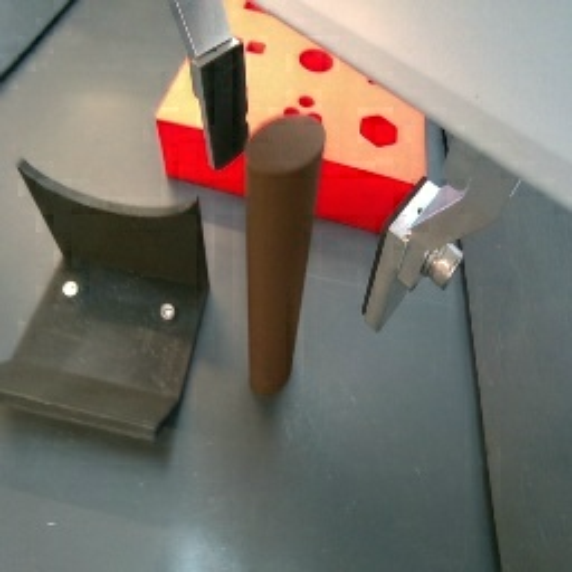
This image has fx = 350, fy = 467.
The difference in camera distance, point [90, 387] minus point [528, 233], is -4cm.
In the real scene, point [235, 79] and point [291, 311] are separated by 9cm, point to point.
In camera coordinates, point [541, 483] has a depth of 20cm.
